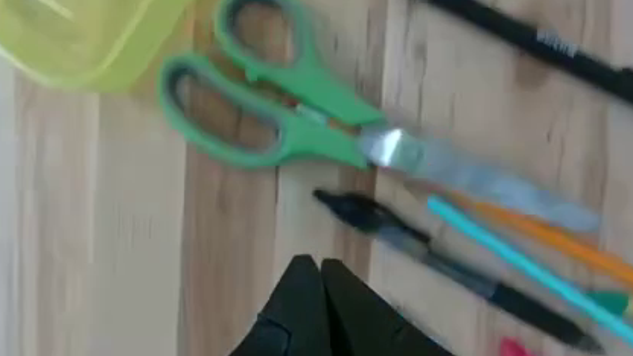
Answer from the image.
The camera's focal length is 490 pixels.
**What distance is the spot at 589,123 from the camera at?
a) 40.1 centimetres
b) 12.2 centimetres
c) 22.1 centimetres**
c

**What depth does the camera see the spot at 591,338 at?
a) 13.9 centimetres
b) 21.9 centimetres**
b

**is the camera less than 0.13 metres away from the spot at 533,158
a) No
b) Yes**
a

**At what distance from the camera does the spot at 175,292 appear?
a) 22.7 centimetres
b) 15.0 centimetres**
a

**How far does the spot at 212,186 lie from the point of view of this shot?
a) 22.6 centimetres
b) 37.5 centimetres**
a

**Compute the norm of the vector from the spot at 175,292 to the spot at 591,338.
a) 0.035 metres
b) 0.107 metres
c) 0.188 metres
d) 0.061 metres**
c

